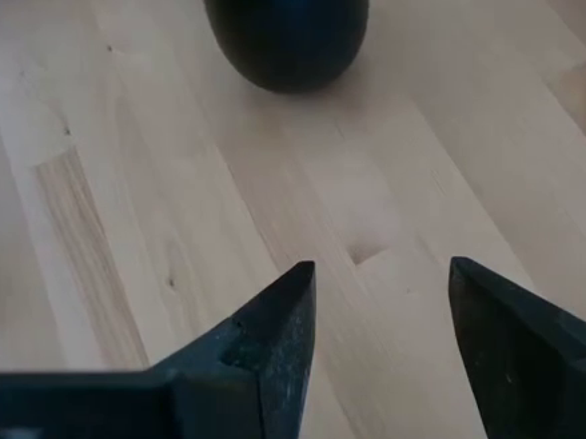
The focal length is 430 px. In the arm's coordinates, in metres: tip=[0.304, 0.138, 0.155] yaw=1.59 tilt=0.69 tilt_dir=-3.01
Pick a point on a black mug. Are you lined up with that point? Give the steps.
Black mug: pixel (286, 10)
Where the gripper would land, going straight down: (387, 321)
Offset right in the image ≈ -0.052 m
Offset up in the image ≈ 0.164 m
Image right, in the arm's axes = (cos(yaw), sin(yaw)) = (cos(1.59), sin(1.59)) = (-0.019, 1.000)
Image up, in the arm's axes = (-sin(yaw), cos(yaw)) = (-1.000, -0.019)
Move = offset right * image right + offset up * image up = -0.052 * (-0.019, 1.000) + 0.164 * (-1.000, -0.019) = (-0.163, -0.055) m
New position = tip + move = (0.304, 0.138) + (-0.163, -0.055) = (0.141, 0.083) m
Length of the move = sqrt((-0.163)^2 + (-0.055)^2) = 0.172 m
Lined up (within 0.02 m)? 0.172 >= 0.02, so no
